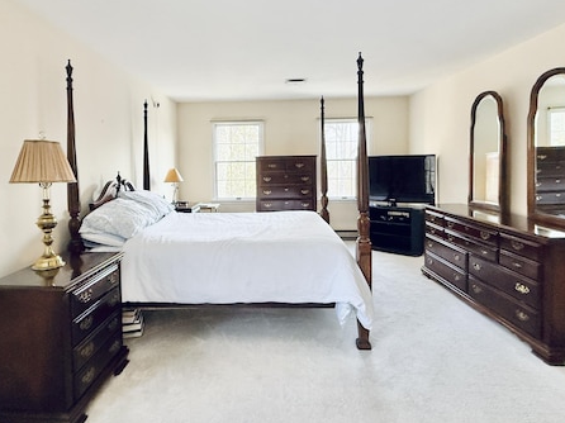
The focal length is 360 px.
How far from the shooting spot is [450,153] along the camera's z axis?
4.90m

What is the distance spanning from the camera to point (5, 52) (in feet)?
6.50

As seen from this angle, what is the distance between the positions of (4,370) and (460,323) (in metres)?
3.26

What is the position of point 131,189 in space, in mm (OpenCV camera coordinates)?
(-1637, -248, 3709)

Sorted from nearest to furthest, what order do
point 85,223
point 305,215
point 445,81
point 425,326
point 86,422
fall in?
point 86,422
point 85,223
point 425,326
point 305,215
point 445,81

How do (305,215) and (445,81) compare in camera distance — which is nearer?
(305,215)

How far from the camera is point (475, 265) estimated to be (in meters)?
3.44

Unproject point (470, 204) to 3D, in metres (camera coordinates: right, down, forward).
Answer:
(2.12, -0.11, 4.29)

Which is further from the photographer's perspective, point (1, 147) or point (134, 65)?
point (134, 65)

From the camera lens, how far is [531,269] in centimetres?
279

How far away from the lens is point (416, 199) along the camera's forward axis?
5378 millimetres

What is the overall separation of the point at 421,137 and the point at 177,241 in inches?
177

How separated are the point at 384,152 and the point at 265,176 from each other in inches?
85.4

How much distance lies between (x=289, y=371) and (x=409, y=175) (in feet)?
12.4

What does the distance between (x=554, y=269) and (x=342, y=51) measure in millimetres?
2445

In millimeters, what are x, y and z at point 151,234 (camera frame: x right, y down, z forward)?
(-1063, 179, 2826)

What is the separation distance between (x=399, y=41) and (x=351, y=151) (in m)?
3.21

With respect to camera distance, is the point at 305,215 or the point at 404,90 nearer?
the point at 305,215

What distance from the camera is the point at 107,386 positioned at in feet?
7.40

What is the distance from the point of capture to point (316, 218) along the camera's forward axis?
3.82 meters

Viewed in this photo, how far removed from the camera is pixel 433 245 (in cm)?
421

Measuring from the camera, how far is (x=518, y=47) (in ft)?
11.3

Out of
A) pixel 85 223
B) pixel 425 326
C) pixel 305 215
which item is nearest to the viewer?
pixel 85 223
